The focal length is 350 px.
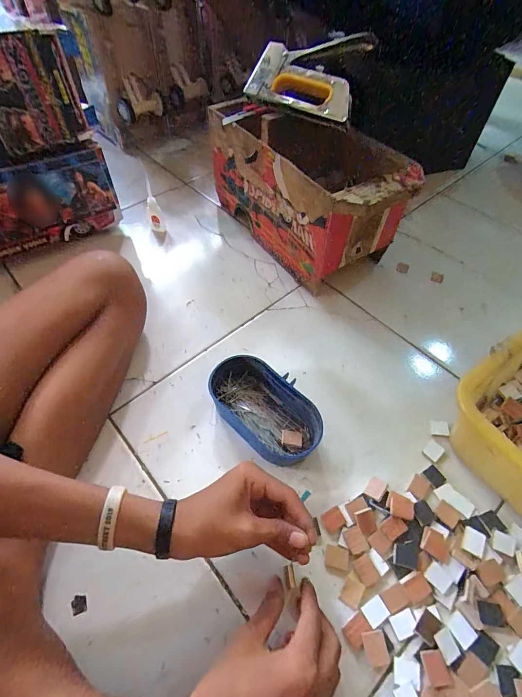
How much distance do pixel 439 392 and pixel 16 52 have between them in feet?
2.347

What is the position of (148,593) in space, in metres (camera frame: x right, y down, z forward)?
(-0.114, 0.248, 0.355)

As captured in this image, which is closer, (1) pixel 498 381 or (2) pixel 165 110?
(1) pixel 498 381

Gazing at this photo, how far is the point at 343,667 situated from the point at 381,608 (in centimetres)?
6.1

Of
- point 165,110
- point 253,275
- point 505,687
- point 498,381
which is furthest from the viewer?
point 165,110

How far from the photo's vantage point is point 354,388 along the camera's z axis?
1.627 ft

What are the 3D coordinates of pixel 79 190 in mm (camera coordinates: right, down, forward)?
(-304, -265, 586)

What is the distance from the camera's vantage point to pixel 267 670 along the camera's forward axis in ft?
0.872

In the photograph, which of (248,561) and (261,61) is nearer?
(248,561)

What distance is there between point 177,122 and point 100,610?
94.8cm

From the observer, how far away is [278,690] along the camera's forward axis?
254mm

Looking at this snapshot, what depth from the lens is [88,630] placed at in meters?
0.341

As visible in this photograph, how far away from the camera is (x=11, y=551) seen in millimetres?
339

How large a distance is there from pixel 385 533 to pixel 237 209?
1.970ft

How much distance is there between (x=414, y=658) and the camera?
324 millimetres

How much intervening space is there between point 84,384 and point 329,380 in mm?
327

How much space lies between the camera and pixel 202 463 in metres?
0.425

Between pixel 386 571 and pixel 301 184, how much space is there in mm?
478

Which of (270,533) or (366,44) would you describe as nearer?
(270,533)

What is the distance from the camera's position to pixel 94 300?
44.3cm

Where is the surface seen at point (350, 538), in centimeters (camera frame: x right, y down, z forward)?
(9.6, 20.4, 37.5)

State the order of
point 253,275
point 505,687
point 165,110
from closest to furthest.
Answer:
point 505,687
point 253,275
point 165,110

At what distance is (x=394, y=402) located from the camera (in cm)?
48.1
